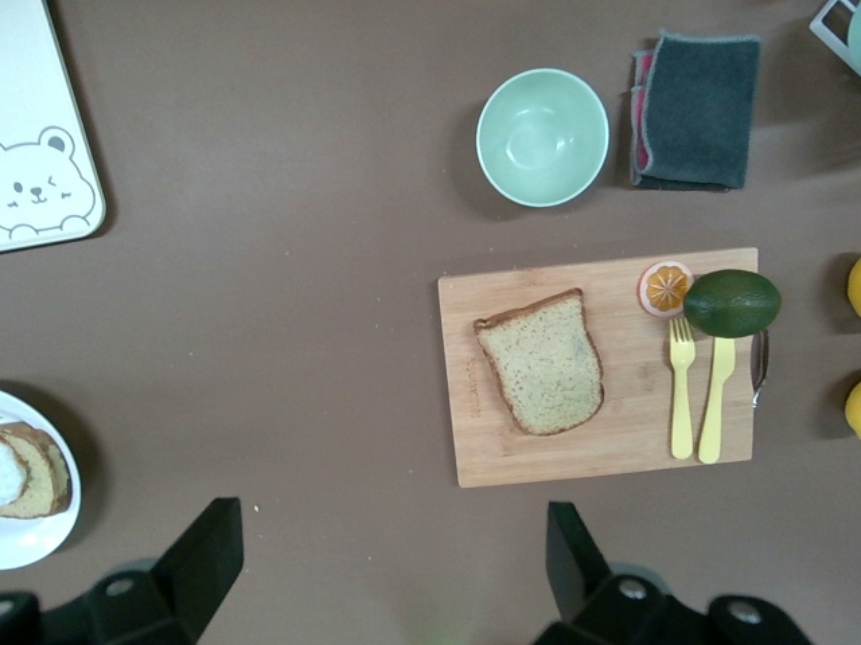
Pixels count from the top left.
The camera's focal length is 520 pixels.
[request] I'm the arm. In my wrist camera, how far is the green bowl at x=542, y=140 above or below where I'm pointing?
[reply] 19.9 cm up.
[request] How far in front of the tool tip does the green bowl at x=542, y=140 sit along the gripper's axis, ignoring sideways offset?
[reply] Roughly 36.8 cm.
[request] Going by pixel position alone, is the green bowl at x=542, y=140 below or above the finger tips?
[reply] Above.
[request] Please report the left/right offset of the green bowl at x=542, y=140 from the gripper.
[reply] 12.1 cm to the right.
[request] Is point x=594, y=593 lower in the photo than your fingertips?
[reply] Yes.
